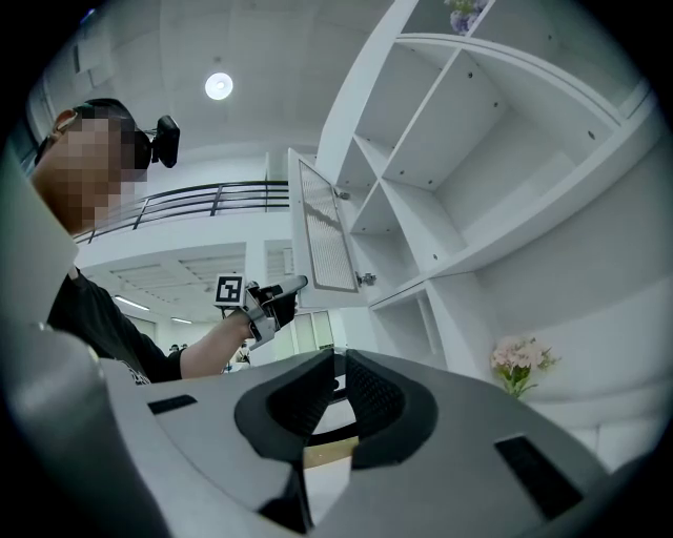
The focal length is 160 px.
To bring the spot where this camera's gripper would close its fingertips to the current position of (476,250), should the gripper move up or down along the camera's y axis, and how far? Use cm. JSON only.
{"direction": "up", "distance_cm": 8.3}

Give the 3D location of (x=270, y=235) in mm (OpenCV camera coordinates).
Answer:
(-849, -421, 1900)

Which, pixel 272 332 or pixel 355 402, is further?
pixel 272 332

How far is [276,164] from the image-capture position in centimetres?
346.3

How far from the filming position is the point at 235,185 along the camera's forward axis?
7.669ft

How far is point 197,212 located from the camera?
6.624 feet

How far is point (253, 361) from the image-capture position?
1.37 meters

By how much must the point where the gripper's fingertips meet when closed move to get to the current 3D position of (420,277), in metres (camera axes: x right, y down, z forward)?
(0.193, -0.033, 0.228)

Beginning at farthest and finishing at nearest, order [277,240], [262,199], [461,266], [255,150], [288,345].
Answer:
[288,345] → [255,150] → [262,199] → [277,240] → [461,266]

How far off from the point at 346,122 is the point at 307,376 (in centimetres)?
174.6

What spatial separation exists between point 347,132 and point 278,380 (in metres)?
1.66

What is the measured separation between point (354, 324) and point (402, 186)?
49.17 inches

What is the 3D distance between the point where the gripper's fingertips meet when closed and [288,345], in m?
7.41

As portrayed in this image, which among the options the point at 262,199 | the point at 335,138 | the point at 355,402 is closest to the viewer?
the point at 355,402

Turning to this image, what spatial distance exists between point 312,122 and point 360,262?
4.67 meters

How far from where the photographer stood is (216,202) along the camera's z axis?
83.14 inches

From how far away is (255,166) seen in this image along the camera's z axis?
10.098ft

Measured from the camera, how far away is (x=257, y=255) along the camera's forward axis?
1.77 metres

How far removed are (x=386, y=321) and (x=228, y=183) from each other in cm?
325.2

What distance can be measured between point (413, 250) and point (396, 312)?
0.31 metres

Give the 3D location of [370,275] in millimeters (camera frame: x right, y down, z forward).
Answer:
(129, 27, 614)

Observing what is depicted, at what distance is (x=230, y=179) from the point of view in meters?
2.80

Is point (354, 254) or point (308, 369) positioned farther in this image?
point (354, 254)

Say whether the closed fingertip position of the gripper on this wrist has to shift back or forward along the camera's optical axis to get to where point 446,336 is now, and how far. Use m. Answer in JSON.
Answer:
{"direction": "forward", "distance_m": 0.170}

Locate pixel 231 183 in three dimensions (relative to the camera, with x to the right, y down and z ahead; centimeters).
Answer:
(-189.3, -153.6, 232.6)

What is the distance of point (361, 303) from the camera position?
552mm

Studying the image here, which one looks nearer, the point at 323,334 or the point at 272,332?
the point at 272,332
